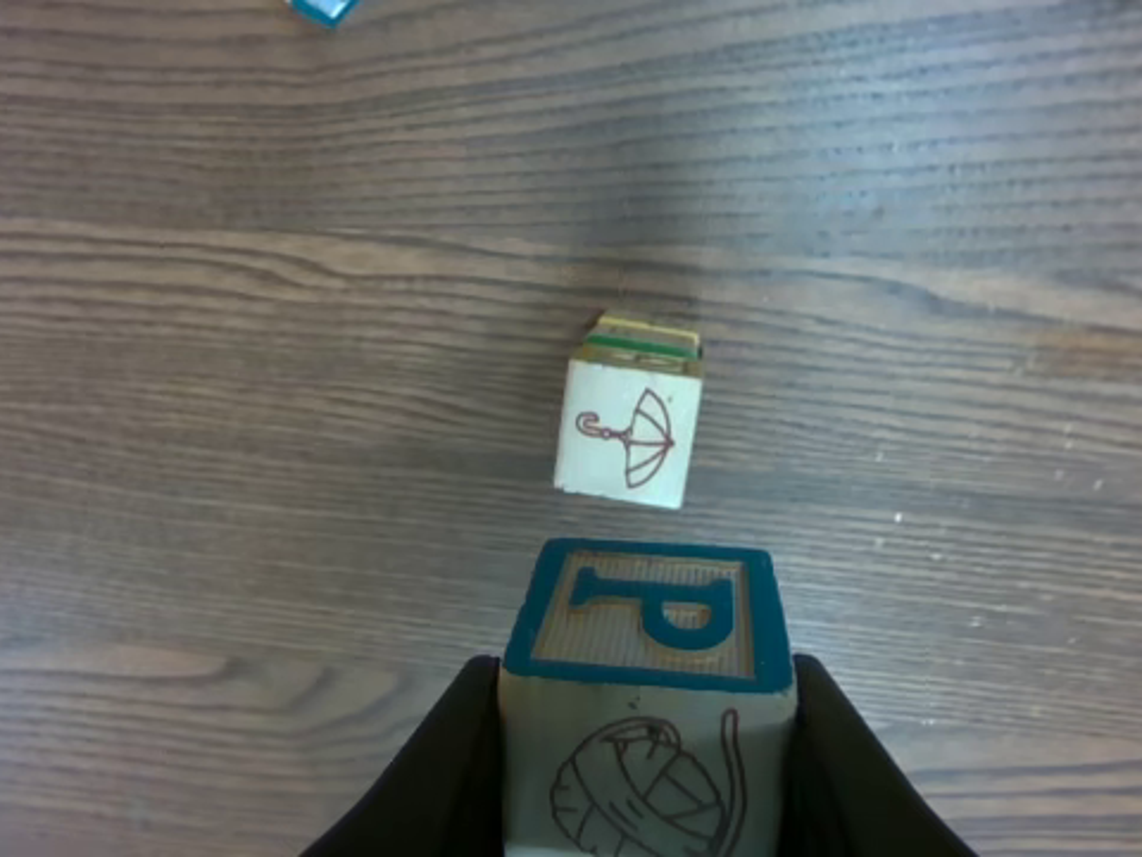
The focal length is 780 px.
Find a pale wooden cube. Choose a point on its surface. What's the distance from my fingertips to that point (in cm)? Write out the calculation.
Where the fingertips would meet: pixel (616, 704), depth ≈ 9.5 cm
Pale wooden cube: pixel (634, 396), depth ≈ 16.8 cm
Forward = object depth - fingertip depth = 16.8 - 9.5 = 7.3 cm
Right of the fingertips ≈ 0.3 cm
Down from the fingertips ≈ -4.1 cm
Straight-line distance = √(forward² + right² + down²) = √(7.3² + 0.3² + (-4.1)²) = 8.4 cm
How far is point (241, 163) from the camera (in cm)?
25.4
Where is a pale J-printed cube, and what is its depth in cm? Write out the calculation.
Location: (645, 677)
Opposite edges: (500, 698), (795, 698)
Span in pixels = 795 - 500 = 295 px
True span ≈ 3.0 cm
Distance = focal length × true span / span in pixels = 780 × 3.0 / 295 = 7.9 cm
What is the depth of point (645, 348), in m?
0.191
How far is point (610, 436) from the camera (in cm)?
17.1
